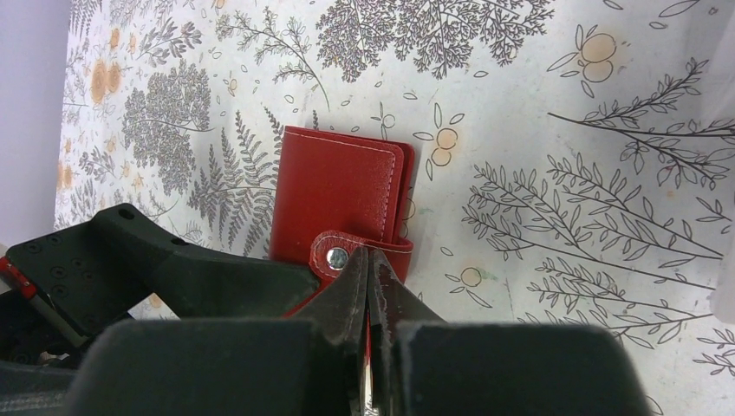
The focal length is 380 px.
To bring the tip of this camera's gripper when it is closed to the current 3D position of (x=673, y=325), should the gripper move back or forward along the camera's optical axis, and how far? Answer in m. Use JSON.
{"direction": "back", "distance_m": 0.035}

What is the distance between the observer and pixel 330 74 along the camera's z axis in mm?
198

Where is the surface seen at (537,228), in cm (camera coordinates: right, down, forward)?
(6.1, 0.6, 13.8)

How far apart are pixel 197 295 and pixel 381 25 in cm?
16.2

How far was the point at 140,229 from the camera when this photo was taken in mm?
196

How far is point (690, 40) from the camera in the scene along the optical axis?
0.112m

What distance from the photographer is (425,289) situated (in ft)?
0.544

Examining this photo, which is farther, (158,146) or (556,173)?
(158,146)

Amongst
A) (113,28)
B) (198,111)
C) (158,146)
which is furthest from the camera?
(113,28)

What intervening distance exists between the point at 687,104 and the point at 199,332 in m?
0.143

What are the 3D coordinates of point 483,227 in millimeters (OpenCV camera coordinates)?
(45, 6, 150)

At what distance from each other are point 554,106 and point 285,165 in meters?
0.123

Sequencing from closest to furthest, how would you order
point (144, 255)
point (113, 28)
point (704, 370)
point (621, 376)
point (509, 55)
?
point (621, 376), point (704, 370), point (509, 55), point (144, 255), point (113, 28)

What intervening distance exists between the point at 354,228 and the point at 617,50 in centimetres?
11.6

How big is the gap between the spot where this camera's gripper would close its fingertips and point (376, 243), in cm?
1.0

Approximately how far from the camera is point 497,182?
0.481 feet

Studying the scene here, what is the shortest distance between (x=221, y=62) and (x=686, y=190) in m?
0.265

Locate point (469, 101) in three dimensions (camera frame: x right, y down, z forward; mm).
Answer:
(40, -45, 153)

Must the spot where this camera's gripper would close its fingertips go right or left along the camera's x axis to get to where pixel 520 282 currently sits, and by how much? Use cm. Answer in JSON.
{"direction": "right", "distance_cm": 5.7}

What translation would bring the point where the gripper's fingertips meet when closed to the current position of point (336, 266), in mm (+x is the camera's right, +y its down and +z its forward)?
(-15, 6, 21)

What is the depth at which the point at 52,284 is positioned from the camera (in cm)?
16.2

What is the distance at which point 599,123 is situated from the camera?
0.126m

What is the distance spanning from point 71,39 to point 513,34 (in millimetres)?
535

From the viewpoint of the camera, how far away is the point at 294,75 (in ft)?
0.704

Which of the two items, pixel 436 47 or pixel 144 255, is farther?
pixel 144 255

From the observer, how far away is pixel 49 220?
0.523m

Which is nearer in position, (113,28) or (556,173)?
(556,173)
